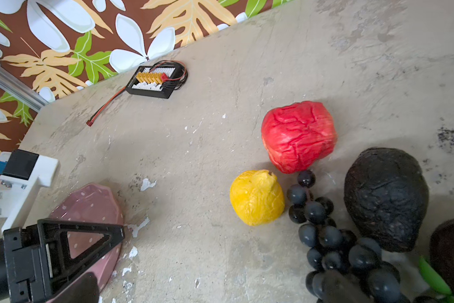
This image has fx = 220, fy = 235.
How wide is the crinkled yellow toy pear at (257,197), so I know how far to open the claw?
Answer: Around 5.3 cm
